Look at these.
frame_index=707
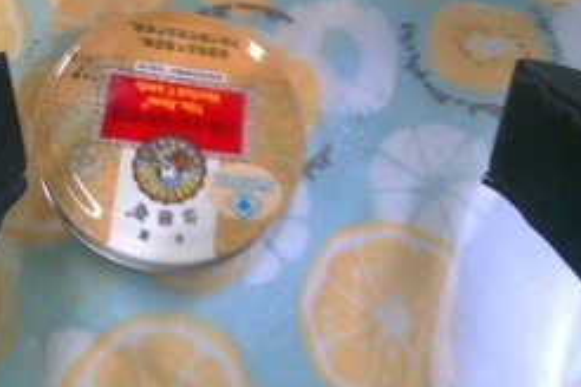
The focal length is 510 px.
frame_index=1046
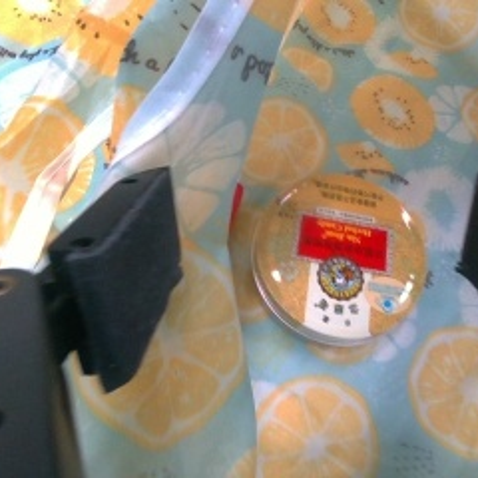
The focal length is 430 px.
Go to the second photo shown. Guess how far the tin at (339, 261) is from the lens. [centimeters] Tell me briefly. The camera is 16.9 cm from the tin at (339, 261).
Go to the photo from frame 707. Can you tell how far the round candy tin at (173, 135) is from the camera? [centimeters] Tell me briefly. It's 13.1 cm away.
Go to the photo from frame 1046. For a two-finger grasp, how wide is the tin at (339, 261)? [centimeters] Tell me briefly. About 6.9 cm, judging by the image.
